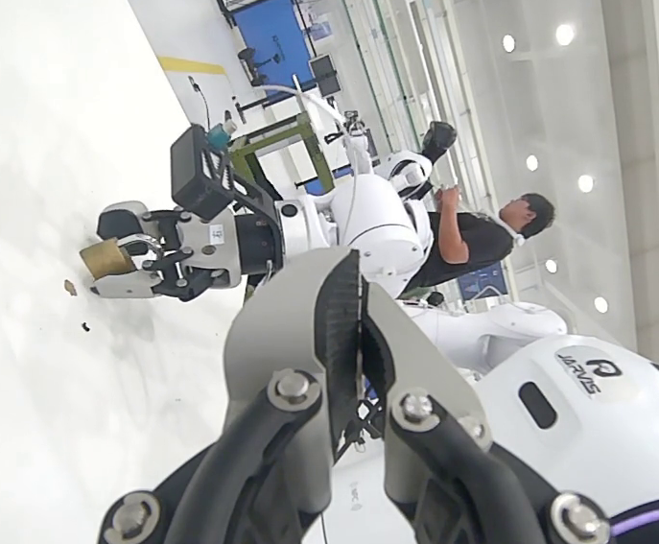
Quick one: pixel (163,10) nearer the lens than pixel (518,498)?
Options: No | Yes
No

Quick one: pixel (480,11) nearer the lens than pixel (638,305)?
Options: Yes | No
No

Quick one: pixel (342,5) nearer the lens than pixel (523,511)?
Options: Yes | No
No

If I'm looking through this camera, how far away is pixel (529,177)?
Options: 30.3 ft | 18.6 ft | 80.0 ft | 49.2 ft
18.6 ft

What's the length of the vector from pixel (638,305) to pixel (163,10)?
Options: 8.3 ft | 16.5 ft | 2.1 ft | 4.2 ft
16.5 ft

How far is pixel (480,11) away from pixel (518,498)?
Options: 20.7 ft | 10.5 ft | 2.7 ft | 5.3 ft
20.7 ft

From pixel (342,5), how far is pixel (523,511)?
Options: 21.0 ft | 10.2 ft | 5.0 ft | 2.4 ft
21.0 ft

